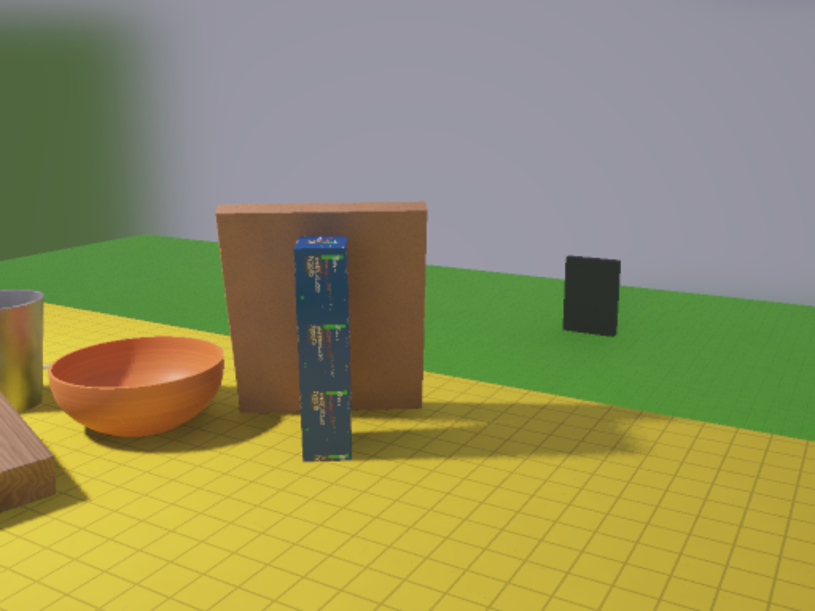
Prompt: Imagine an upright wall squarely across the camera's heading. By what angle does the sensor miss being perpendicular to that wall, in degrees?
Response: 76

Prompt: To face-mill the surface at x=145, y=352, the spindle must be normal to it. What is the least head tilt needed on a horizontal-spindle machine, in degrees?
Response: 8

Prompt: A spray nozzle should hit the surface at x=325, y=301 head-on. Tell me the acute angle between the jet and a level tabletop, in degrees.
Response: 0

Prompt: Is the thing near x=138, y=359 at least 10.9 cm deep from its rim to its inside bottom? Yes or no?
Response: no

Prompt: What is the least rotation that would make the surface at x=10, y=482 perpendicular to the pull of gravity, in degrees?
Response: 77

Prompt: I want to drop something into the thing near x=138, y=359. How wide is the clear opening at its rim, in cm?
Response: 15.0

